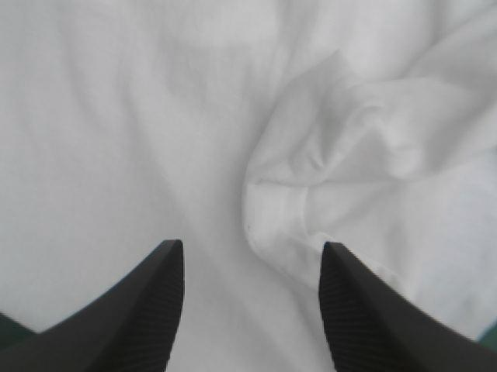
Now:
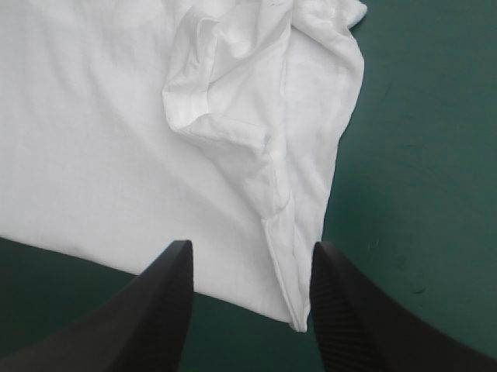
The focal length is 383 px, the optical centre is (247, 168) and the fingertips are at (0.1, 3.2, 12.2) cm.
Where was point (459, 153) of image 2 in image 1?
out of view
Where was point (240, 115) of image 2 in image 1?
[356, 244]
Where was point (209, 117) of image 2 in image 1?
[305, 239]
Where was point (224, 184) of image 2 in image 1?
[301, 323]
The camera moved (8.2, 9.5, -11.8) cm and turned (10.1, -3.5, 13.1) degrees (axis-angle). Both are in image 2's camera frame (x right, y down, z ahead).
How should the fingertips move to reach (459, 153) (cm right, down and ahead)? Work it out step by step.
In image 1: out of view, so can't triangulate
Depth ≈ 26.8 cm
Right of the camera = (x - centre x) · depth / focal length = (459 - 247) · 26.8 / 383 = 14.8 cm
Down from the camera = (y - centre y) · depth / focal length = (153 - 168) · 26.8 / 383 = -1.0 cm
From the fingertips = (right, down, depth) - fingertips = (14.8, -1.0, 26.8) - (0.1, 3.2, 12.2) = (14.7, -4.2, 14.6) cm
Would closing now pinch that exact spot? no
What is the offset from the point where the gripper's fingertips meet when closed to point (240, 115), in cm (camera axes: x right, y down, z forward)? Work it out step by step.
In image 1: (356, 244)
Lens distortion: small
Corrected for the turn = (356, 244) rotated by (-10.1, 3.5, -13.1) degrees = (411, 287)
Parallax in y = 287 - 115 = 172 px
Pixels from centre = 287 - 168 = 119 px
Depth = (focal length · move down - pixels from centre · move ahead) / parallax = (383 · 9.5 - 119 · (-11.8)) / 172 = (3638.5 - (-1404.2)) / 172 = 5042.7 / 172 = 29.3 cm
Right of the camera = (x - centre x) · depth / focal length = (240 - 247) · 29.3 / 383 = -0.5 cm
Down from the camera = (y - centre y) · depth / focal length = (115 - 168) · 29.3 / 383 = -4.1 cm
From the fingertips = (right, down, depth) - fingertips = (-0.5, -4.1, 29.3) - (0.1, 3.2, 12.2) = (-0.6, -7.3, 17.1) cm
Would closing now pinch that exact spot? no
